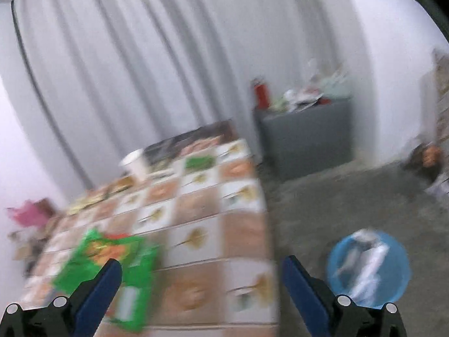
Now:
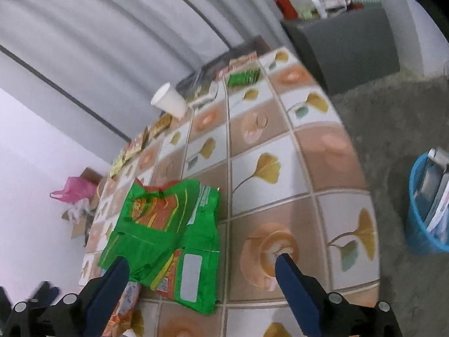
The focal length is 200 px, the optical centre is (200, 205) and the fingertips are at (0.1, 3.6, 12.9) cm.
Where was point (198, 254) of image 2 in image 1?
[135, 289]
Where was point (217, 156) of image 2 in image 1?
[162, 222]
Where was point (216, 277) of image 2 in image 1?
[146, 307]
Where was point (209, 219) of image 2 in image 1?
[148, 266]
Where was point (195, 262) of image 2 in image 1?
[132, 294]
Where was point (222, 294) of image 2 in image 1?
[149, 319]
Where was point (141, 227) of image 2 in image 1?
[91, 262]
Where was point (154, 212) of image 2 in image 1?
[105, 254]
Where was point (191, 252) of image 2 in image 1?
[130, 287]
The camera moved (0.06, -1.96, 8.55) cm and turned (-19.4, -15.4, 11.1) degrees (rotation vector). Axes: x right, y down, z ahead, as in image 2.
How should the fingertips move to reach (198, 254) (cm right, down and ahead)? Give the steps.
In image 1: (135, 289)
Lens distortion: too large to triangulate
Depth by eye ≈ 19.5 cm
Right of the camera = (x - centre x) · depth / focal length = (198 - 200) · 19.5 / 200 = -0.2 cm
Down from the camera = (y - centre y) · depth / focal length = (254 - 205) · 19.5 / 200 = 4.8 cm
Offset = (right, down, depth) - fingertips = (-0.2, 4.8, 19.5) - (0.1, 3.6, 12.9) = (-0.3, 1.2, 6.6) cm
Between the fingers? no
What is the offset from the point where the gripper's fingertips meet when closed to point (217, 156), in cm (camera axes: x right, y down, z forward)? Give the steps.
In image 1: (162, 222)
Lens distortion: small
Without the rotation = (162, 222) rotated by (19.4, 15.4, -11.1) degrees = (213, 155)
Disparity in x = 213 - 217 = -4 px, too small to triangulate
Depth by eye ≈ 30.2 cm
Right of the camera ≈ 2.5 cm
Down from the camera ≈ -7.7 cm
Offset = (right, down, depth) - fingertips = (2.5, -7.7, 30.2) - (0.1, 3.6, 12.9) = (2.4, -11.3, 17.3) cm
Between the fingers? no
